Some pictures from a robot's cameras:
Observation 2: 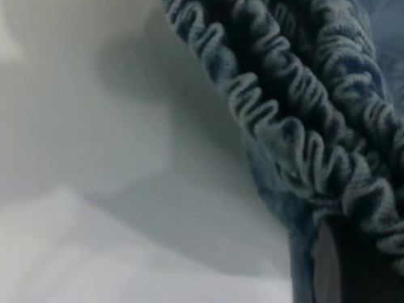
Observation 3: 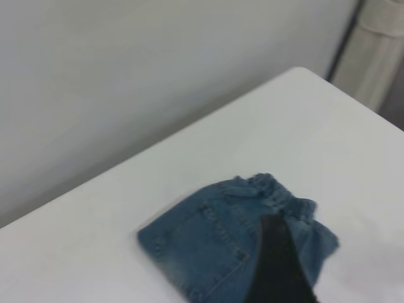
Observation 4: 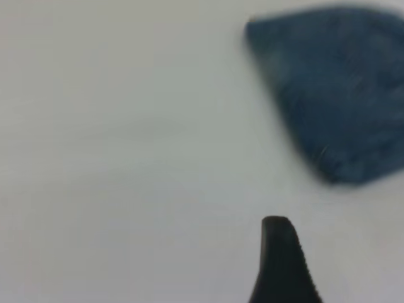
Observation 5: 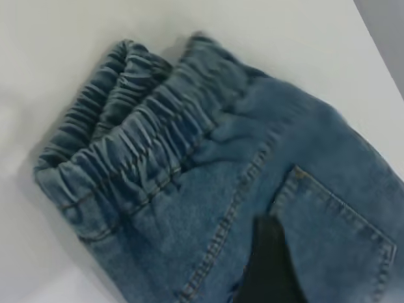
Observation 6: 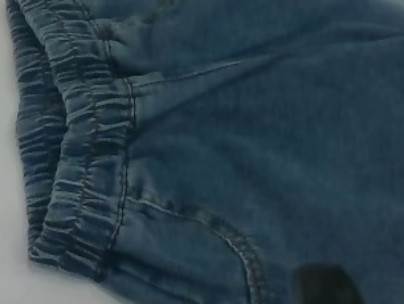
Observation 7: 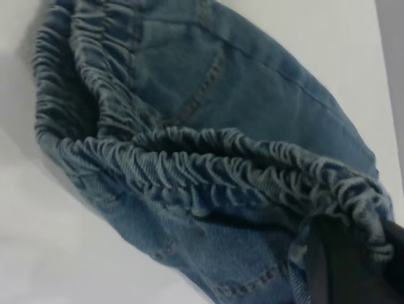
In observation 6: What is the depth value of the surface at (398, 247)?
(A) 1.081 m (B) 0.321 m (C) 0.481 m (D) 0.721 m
(C)
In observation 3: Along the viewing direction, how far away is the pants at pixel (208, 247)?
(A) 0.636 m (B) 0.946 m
(A)
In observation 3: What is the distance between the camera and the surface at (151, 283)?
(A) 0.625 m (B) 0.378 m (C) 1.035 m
(A)
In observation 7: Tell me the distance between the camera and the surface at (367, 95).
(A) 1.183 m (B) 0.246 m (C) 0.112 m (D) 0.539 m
(D)
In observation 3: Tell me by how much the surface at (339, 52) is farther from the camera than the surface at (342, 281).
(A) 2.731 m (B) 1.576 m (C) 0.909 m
(C)
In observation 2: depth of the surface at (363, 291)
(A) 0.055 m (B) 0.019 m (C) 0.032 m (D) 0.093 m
(D)
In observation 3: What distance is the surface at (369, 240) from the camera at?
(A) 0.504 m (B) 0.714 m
(B)
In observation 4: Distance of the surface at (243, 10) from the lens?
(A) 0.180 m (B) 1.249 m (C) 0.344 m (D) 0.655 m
(D)
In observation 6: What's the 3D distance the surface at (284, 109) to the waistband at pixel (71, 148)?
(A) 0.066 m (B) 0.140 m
(B)
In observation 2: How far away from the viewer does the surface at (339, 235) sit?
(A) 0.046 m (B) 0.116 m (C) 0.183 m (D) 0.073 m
(B)
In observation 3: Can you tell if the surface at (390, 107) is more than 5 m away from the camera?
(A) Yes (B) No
(B)
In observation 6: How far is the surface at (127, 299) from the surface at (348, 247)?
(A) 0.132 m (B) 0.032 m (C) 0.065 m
(A)
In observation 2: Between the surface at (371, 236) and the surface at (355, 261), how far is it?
0.014 m.
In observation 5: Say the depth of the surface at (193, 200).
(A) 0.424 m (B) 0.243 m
(B)
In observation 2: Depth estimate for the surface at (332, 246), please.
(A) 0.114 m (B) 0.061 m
(A)
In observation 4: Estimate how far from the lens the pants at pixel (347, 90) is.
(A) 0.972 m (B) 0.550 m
(B)
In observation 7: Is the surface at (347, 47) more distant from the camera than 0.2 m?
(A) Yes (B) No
(A)
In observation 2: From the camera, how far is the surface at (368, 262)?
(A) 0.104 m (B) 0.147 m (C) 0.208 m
(A)
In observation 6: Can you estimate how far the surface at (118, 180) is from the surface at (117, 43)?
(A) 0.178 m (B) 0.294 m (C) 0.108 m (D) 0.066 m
(C)
